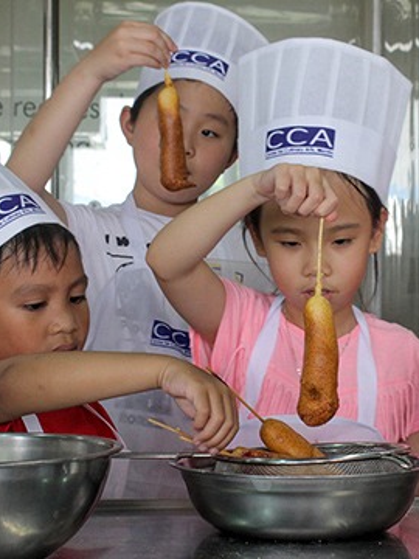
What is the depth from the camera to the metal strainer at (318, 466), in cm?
108.1
